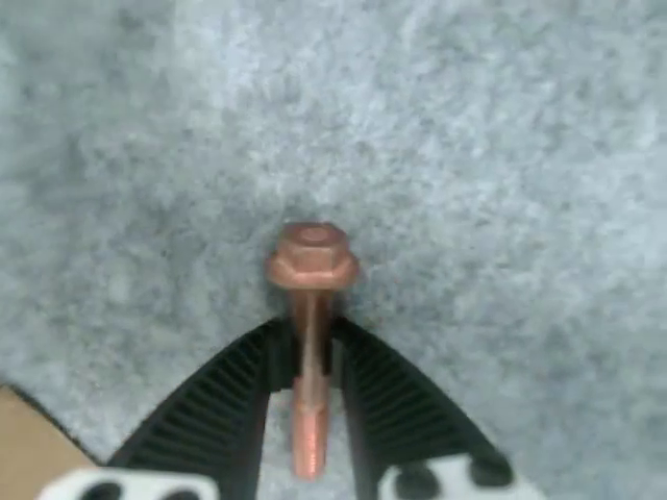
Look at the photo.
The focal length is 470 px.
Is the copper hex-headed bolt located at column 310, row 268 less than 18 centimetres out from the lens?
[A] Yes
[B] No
[A] Yes
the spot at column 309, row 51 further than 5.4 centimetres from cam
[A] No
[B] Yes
[B] Yes
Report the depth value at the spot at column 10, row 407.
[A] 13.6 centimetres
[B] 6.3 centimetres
[A] 13.6 centimetres
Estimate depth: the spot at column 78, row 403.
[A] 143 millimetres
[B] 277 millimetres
[A] 143 millimetres
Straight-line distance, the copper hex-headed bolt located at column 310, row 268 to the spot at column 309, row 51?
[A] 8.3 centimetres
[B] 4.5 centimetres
[B] 4.5 centimetres
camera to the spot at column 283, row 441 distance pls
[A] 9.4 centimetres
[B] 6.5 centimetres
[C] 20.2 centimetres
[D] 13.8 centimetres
[D] 13.8 centimetres
